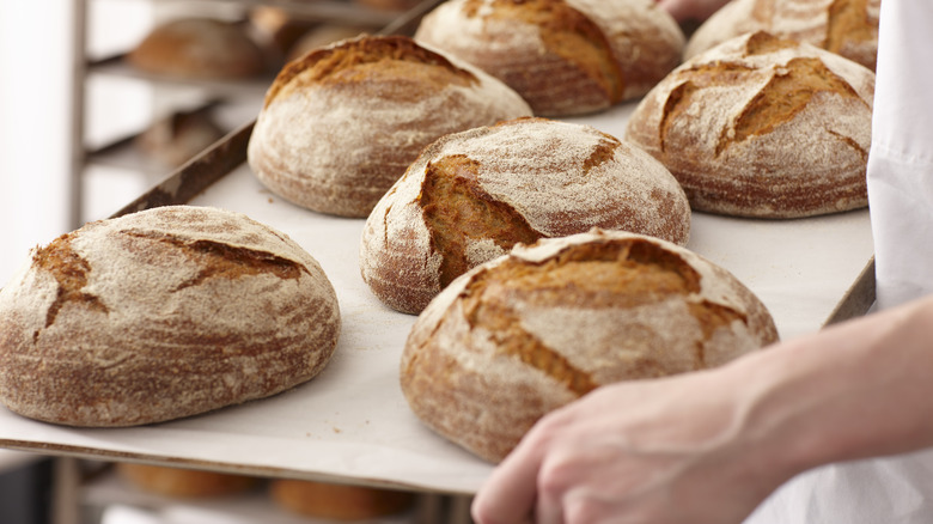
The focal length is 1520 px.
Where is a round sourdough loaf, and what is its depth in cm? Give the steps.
Pixel: (569, 330)
Endpoints: (401, 377), (745, 287)
Apparent size = √((745 - 401)² + (377 - 287)²) = 356 px
Physical size ≈ 23.0 cm
Depth = focal length · physical size / apparent size = 1520 · 23.0 / 356 = 98.2 cm
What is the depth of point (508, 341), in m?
0.978
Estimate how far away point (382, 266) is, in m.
1.132
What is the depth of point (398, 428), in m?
1.020
